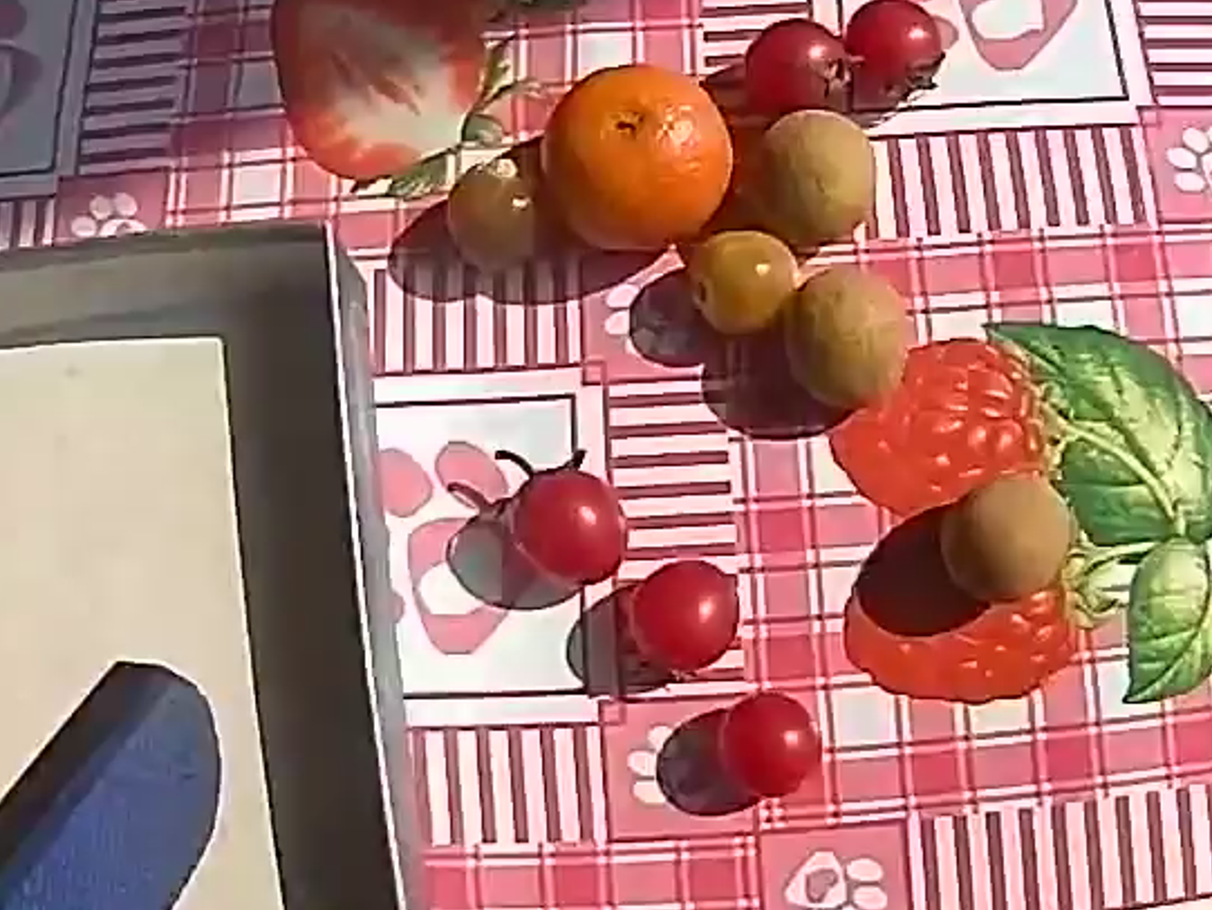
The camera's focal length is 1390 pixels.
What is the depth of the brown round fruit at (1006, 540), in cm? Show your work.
Physical size ≈ 2.9 cm
Opposite edges: (945, 565), (1070, 515)
Size in the image = √((1070 - 945)² + (565 - 515)²) = 135 px
Distance from the camera = focal length · physical size / size in the image = 1390 · 2.9 / 135 = 29.9 cm
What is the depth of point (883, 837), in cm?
27.1
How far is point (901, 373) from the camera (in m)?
0.297
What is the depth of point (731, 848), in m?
0.268
